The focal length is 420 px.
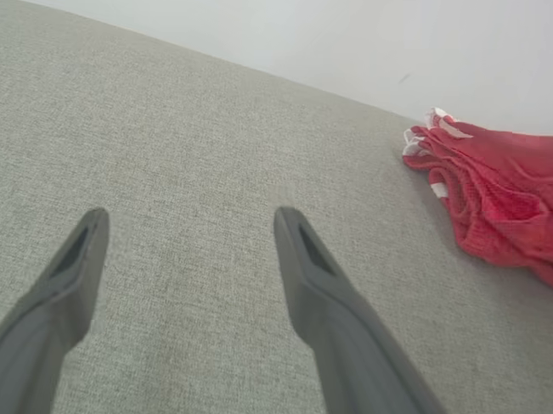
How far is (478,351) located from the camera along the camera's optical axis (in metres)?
0.263

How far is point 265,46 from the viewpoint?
62.6 centimetres

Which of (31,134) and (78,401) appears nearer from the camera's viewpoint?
(78,401)

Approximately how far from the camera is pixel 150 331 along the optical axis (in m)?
0.191

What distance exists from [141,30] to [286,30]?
216 millimetres

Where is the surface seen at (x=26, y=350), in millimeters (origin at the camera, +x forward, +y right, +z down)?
(61, -41, 24)

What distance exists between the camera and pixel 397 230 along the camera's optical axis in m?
0.311

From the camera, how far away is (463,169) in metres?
0.329

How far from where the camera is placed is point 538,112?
0.721 meters

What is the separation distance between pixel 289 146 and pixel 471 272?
15.6 cm

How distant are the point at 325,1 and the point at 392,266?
452 millimetres

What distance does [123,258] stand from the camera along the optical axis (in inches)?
8.27

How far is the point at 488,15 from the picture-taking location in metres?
0.625

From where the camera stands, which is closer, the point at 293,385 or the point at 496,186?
the point at 293,385

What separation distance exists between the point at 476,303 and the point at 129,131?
257mm

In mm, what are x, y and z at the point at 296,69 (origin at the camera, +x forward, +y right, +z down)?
(653, 28, -212)

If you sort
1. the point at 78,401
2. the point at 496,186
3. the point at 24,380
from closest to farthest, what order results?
the point at 24,380 → the point at 78,401 → the point at 496,186

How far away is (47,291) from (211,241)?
16.7cm

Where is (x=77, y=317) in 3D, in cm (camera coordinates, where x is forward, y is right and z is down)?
(7.7, -4.0, 2.3)

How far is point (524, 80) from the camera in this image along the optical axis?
2.256ft

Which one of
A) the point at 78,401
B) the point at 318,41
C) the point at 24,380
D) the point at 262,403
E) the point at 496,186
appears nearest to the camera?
the point at 24,380

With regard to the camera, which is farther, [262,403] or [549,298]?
[549,298]

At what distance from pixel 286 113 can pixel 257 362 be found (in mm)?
250
